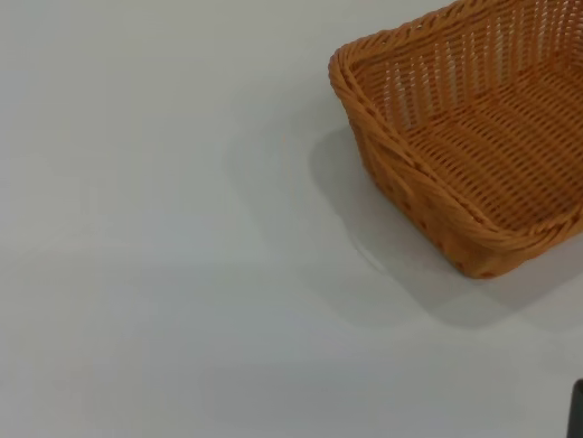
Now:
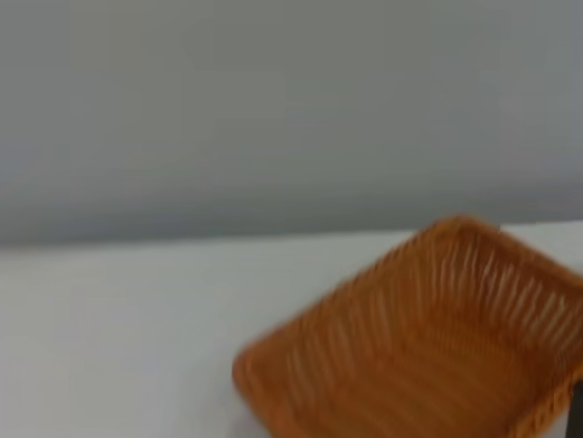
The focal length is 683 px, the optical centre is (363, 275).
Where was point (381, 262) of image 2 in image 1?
out of view
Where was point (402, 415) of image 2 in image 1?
[499, 158]
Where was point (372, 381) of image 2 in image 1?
[471, 121]
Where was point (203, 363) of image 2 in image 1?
[292, 75]
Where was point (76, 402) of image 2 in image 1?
[159, 90]
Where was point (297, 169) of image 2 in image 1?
out of view
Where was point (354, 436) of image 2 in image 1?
[445, 170]
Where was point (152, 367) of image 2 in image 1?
[239, 70]
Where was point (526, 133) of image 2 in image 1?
out of view
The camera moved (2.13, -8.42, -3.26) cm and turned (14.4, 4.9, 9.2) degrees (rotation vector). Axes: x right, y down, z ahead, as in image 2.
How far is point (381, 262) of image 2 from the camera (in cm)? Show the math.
In image 1: out of view, so can't triangulate
Depth ≈ 60.3 cm
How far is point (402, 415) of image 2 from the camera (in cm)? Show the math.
In image 1: (499, 158)
Lens distortion: small
Without the rotation = (499, 158) rotated by (-14.4, -4.9, -9.2) degrees = (431, 316)
Shift in y = 316 - 415 = -99 px
Pixels from centre = 316 - 275 = 41 px
Depth = (focal length * move down - pixels from centre * move ahead) / shift = (683 * (-8.42) - 41 * (-3.26)) / (-99) = (-5750.86 - (-133.66)) / (-99) = -5617.2 / (-99) = 56.7 cm
